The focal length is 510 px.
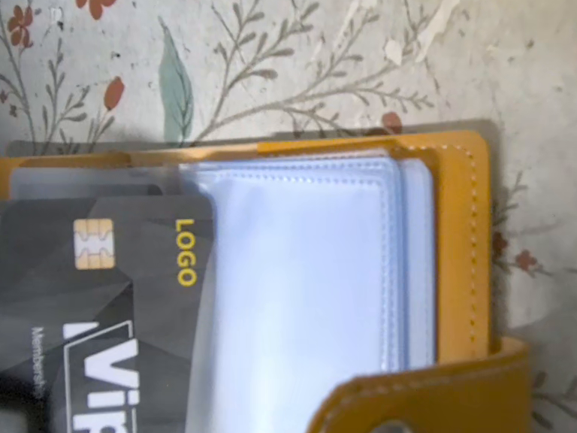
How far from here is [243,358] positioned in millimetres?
128

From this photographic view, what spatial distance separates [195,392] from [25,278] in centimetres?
4.6

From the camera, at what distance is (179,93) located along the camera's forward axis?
150mm

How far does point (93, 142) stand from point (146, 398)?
75 millimetres

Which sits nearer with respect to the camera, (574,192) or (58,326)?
(574,192)

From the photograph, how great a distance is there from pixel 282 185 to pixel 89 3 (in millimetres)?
89

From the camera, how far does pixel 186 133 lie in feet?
0.489

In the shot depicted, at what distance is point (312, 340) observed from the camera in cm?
11.6

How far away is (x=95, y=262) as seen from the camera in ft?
0.450

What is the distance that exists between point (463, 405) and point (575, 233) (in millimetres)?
40

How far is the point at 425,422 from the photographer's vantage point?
0.071 metres

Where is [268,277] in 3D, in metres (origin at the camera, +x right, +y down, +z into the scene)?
(-0.003, 0.013, 0.123)

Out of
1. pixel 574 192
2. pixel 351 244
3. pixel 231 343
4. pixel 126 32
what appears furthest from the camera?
pixel 126 32

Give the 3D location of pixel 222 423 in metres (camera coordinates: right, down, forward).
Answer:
(-0.014, 0.047, 0.132)

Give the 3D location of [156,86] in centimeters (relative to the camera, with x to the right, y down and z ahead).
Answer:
(-3.3, -3.4, 15.5)

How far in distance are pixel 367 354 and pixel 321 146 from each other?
0.046 m

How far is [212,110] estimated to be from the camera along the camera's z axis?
0.470 feet

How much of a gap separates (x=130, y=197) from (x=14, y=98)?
0.264 ft

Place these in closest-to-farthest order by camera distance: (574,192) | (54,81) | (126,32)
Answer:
1. (574,192)
2. (126,32)
3. (54,81)

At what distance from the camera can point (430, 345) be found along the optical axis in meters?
0.100

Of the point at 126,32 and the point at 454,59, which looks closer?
the point at 454,59

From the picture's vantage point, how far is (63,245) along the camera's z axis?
13.8 cm

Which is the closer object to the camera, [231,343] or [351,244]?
[351,244]
